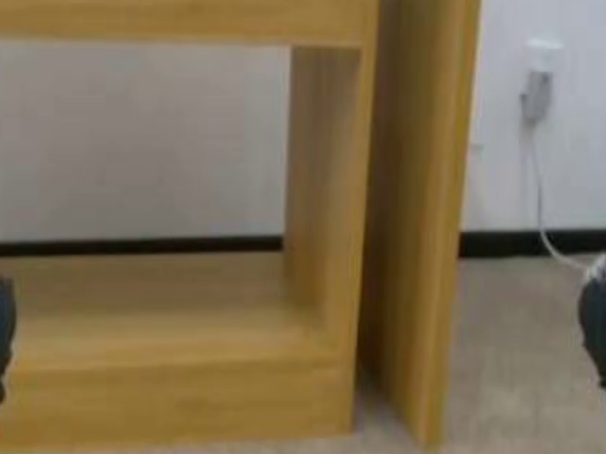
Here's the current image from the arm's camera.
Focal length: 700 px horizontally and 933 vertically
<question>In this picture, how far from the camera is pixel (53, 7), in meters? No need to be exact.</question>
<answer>About 0.76 m.</answer>
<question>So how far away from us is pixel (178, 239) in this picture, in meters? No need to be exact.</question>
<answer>Around 1.43 m.</answer>
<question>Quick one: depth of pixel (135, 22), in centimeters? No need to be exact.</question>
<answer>That's 79 cm.</answer>
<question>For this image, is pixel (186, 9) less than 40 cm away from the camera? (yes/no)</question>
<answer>no</answer>
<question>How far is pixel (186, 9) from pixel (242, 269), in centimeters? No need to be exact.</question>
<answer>About 43 cm.</answer>
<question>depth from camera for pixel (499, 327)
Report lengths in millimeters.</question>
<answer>Pixel (499, 327) sits about 1261 mm away.</answer>
